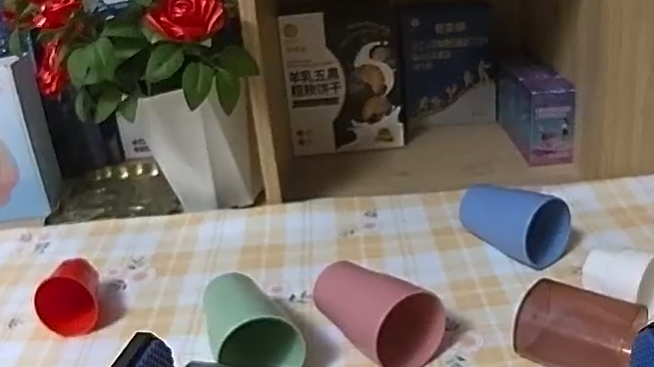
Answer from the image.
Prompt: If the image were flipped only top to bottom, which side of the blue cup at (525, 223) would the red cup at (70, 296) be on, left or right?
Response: left

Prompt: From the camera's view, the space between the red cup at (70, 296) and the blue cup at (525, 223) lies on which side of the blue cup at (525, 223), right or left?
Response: left

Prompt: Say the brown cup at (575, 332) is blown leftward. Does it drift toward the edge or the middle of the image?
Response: the middle

